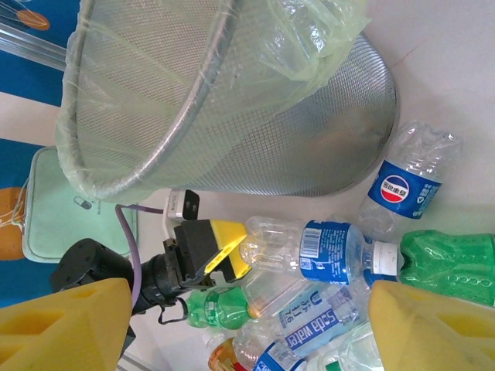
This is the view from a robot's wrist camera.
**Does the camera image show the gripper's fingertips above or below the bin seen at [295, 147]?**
In the camera image, the gripper's fingertips are below the bin seen at [295, 147].

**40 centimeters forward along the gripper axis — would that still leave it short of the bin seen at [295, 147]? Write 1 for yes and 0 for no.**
0

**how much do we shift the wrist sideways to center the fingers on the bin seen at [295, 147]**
Approximately 3.6 centimeters to the right.

